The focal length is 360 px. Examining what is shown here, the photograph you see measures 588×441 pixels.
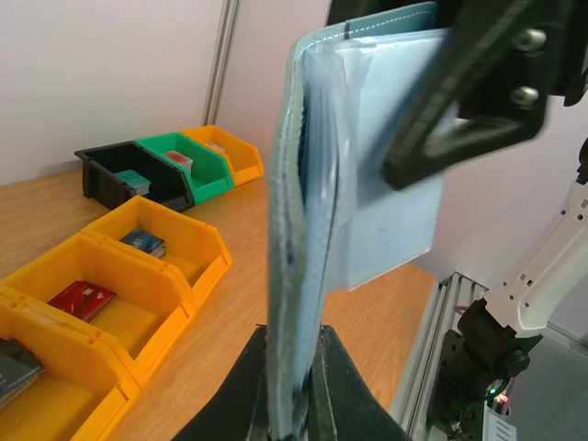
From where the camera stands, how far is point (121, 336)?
441 mm

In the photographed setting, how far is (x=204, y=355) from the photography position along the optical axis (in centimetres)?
45.7

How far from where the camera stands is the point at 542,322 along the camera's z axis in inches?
16.86

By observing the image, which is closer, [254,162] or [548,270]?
[548,270]

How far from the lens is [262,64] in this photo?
85.2 cm

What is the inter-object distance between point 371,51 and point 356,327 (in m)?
0.53

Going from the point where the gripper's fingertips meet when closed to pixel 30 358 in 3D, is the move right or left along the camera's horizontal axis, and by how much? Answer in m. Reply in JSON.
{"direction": "left", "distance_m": 0.260}

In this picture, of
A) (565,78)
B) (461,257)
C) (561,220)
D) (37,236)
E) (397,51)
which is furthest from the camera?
(461,257)

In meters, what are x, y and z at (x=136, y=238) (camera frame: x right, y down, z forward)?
(-0.238, 0.032, 0.552)

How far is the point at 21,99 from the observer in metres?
0.56

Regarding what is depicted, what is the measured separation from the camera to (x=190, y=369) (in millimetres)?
435

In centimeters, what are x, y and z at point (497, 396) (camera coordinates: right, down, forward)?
(30.5, 26.4, 52.6)

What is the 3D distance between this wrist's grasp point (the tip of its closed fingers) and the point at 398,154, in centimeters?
6.6

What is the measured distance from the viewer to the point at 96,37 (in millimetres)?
613

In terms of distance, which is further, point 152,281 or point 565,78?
point 152,281

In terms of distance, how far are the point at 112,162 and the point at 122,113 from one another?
0.13 m

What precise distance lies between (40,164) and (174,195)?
0.787 feet

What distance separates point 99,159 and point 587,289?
3.096 feet

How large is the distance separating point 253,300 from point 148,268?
6.98 inches

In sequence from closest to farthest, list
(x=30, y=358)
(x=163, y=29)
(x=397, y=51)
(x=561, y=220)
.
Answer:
(x=397, y=51), (x=30, y=358), (x=561, y=220), (x=163, y=29)

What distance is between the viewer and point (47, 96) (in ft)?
1.95

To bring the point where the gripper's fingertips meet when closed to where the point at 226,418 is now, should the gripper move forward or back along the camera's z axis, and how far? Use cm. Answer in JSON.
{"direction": "back", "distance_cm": 4.3}

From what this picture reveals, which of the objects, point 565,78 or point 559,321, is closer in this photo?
point 565,78

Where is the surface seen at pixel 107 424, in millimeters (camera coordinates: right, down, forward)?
(-169, 191, 329)

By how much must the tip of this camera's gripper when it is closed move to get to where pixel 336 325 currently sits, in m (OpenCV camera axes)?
(0.072, 0.137, 0.473)

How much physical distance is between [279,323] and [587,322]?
887mm

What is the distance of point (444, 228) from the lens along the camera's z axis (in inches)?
30.64
